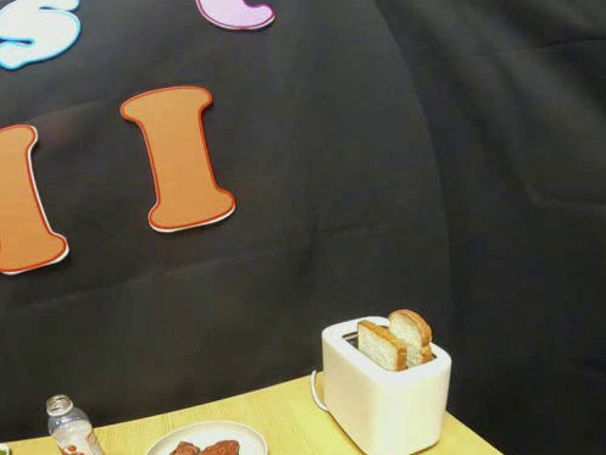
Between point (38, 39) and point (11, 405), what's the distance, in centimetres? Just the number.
89.0
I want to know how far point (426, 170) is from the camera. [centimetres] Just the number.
89.2
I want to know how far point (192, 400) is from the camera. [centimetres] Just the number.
72.9
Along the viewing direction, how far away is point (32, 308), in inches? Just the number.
23.4
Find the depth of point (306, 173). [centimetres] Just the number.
78.7
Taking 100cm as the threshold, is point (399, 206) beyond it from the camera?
No
